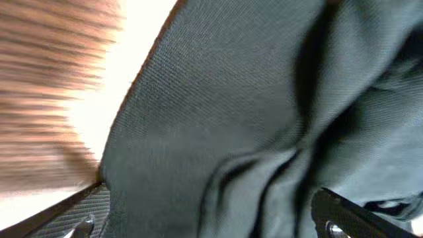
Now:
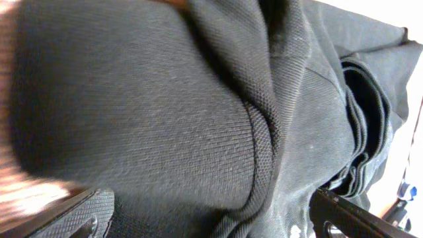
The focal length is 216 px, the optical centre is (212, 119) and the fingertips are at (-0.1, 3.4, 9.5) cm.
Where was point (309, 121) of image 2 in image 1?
[404, 146]
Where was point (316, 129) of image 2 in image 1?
[406, 154]
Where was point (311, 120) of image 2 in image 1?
[407, 146]
